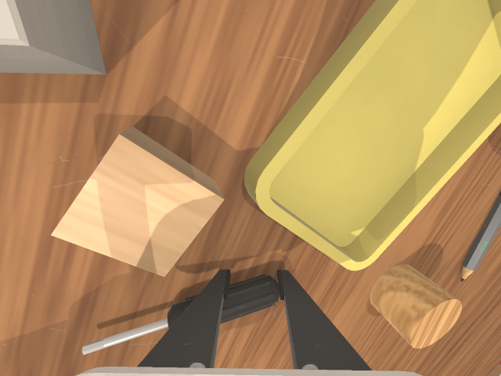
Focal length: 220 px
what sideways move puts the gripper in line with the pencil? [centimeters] right: 20.8 cm
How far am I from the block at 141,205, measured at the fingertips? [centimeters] about 7.7 cm
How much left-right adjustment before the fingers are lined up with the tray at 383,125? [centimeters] right: 7.3 cm
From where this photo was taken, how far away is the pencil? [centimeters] about 19.9 cm
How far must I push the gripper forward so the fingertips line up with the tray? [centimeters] about 2.8 cm
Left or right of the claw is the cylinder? right
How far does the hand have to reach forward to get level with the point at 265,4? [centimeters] about 0.9 cm
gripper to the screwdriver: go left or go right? left
